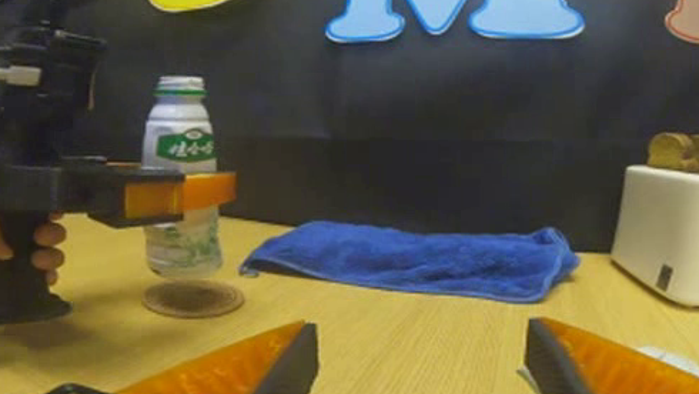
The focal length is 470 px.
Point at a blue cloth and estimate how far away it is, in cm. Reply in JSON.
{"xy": [502, 269], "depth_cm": 44.6}
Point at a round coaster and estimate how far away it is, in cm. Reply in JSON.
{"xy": [180, 297], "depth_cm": 37.6}
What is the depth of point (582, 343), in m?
0.13
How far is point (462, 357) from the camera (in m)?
0.29
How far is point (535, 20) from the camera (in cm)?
54.4
